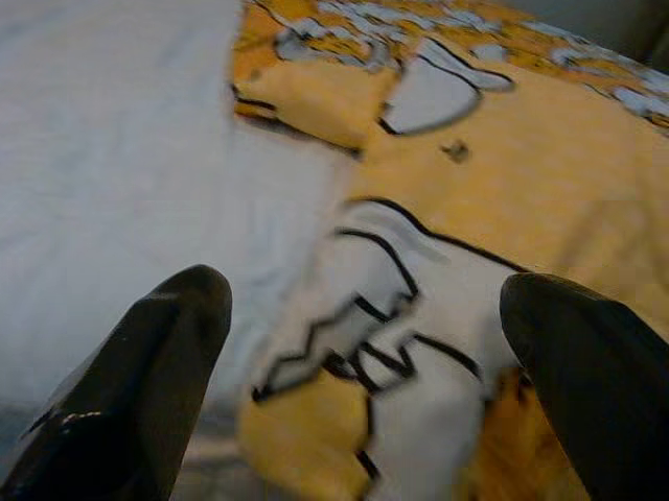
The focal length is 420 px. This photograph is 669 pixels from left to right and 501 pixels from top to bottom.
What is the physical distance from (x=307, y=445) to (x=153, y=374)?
0.19m

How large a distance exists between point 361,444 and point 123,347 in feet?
0.63

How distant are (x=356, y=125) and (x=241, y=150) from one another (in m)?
0.10

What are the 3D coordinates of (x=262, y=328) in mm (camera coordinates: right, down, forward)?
(-43, 48, 251)

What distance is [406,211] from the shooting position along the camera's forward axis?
28.0 centimetres

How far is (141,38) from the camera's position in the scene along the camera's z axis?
51.1 cm

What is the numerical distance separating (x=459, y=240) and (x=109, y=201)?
23.3 centimetres

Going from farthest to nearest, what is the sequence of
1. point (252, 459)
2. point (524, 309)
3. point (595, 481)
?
point (252, 459), point (524, 309), point (595, 481)

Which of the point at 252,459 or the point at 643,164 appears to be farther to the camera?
the point at 643,164

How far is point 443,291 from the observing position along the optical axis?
0.25 metres

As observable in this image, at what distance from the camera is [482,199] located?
0.29 metres

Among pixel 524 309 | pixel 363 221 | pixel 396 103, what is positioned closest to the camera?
pixel 524 309

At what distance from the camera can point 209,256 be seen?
0.27m

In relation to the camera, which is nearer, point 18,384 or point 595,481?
point 595,481

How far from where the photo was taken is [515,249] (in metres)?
0.27

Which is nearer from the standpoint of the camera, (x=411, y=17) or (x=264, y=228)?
(x=264, y=228)

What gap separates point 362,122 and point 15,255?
25.6 cm

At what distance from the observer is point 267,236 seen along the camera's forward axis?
0.932 ft

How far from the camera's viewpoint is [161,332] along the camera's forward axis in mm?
68

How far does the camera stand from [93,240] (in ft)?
0.86

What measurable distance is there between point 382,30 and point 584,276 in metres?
0.51

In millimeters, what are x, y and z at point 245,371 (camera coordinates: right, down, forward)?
(-52, 71, 241)

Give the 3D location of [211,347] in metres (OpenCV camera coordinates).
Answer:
(-0.026, 0.021, 0.090)
